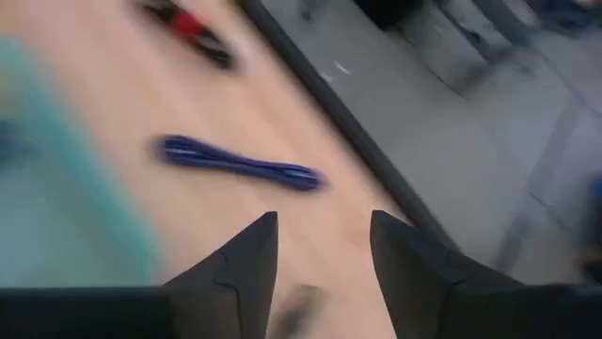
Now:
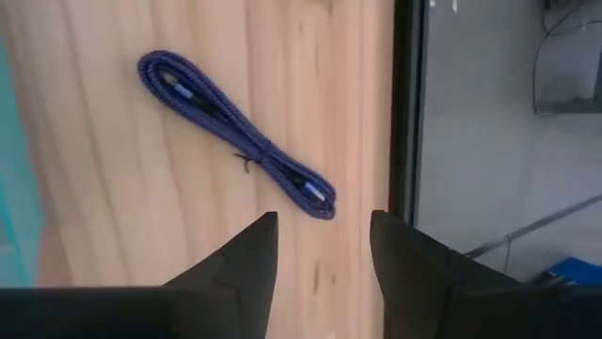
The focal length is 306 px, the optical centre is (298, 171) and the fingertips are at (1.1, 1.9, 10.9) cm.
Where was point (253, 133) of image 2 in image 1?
[239, 158]
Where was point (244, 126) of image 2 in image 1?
[230, 155]
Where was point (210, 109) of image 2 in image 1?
[207, 156]
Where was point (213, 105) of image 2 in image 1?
[208, 152]
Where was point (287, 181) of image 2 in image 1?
[271, 173]
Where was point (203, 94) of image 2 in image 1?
[200, 150]
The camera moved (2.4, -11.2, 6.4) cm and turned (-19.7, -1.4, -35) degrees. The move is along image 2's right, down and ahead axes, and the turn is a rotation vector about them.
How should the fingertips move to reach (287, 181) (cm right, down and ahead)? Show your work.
Same point in image 1: (271, 173)
Lens distortion: small
With the camera's turn undone = (271, 173) rotated by (19.7, 1.4, 35) degrees = (313, 56)
Disparity in y = 56 − 181 = -125 px
Pixels from centre = 56 − 171 = -115 px
Depth = (focal length × move down − pixels from centre × move ahead) ÷ disparity = (306 × (-11.2) − (-115) × 6.4) ÷ (-125) = (-3427.2 − (-736)) ÷ (-125) = -2691.2 ÷ (-125) = 21.5 cm
Right of the camera = (x − centre x) × depth ÷ focal length = (287 − 298) × 21.5 ÷ 306 = -0.8 cm
Down from the camera = (y − centre y) × depth ÷ focal length = (181 − 171) × 21.5 ÷ 306 = 0.7 cm
Offset = (right, down, depth) − fingertips = (-0.8, 0.7, 21.5) − (1.1, 1.9, 10.9) = (-1.9, -1.2, 10.6) cm
Would the fingertips close on that exact spot? no
